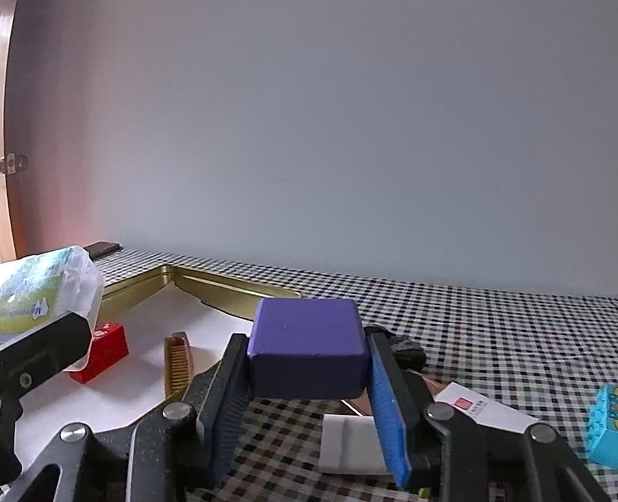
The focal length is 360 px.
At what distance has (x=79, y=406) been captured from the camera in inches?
8.28

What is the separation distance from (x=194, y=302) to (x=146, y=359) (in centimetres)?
11.4

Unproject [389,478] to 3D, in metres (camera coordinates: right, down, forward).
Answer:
(0.049, 0.136, 0.177)

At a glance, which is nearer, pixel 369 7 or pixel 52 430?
pixel 52 430

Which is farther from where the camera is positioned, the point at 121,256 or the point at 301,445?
the point at 121,256

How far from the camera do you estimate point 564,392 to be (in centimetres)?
23.0

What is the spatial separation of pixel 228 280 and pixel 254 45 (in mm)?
375

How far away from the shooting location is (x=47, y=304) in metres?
0.112

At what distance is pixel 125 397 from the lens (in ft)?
0.755

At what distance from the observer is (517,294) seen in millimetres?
442

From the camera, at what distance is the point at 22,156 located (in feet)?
2.339

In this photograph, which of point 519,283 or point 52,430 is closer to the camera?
point 52,430

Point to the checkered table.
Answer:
(532, 316)

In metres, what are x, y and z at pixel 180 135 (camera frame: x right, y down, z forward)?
(-0.226, -0.203, 0.573)

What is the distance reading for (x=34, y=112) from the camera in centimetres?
71.5

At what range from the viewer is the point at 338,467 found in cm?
17.3

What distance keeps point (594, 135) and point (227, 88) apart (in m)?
0.566

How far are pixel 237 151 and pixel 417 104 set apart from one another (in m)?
0.287

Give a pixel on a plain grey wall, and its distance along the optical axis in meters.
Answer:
(359, 57), 0.443 meters
